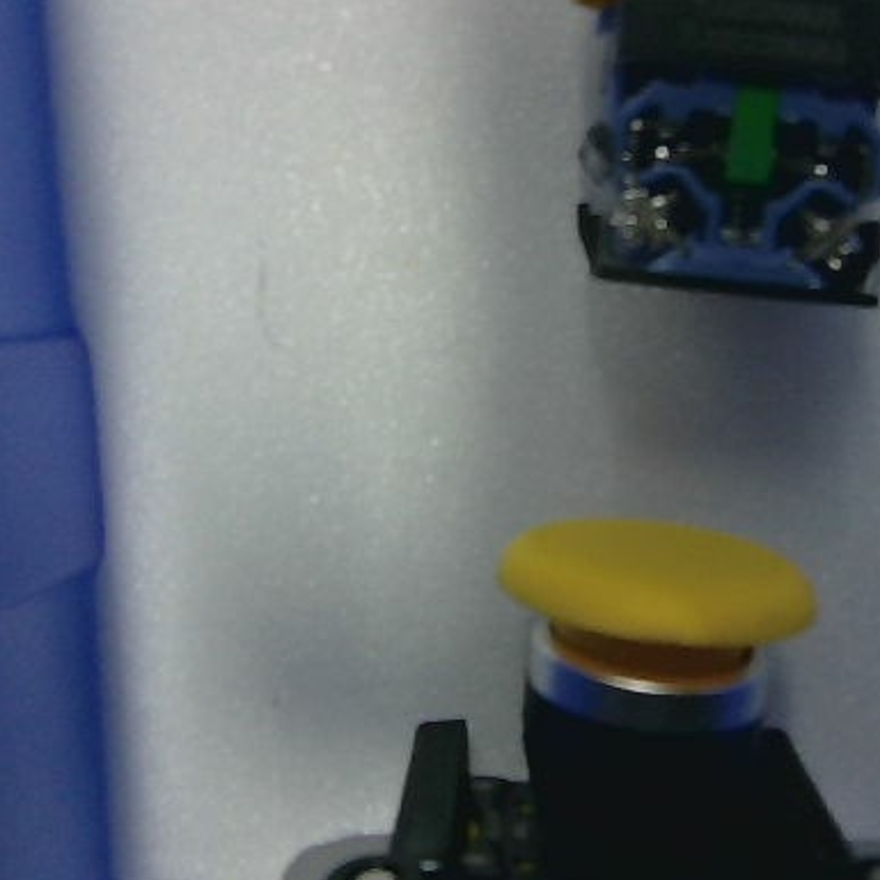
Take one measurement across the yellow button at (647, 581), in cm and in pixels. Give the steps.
True span ≈ 4.2 cm
Edges: (500, 566), (815, 599)
Apparent span = √((815 - 500)² + (599 - 566)²) = 317 px
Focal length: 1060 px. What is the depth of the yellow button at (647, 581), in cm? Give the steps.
Depth = focal length × true span / apparent span = 1060 × 4.2 / 317 = 14.0 cm
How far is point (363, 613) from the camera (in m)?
0.158
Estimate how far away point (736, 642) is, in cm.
12.9
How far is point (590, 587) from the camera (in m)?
0.134
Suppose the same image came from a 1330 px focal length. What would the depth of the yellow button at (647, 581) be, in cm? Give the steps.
Depth = focal length × true span / apparent span = 1330 × 4.2 / 317 = 17.6 cm
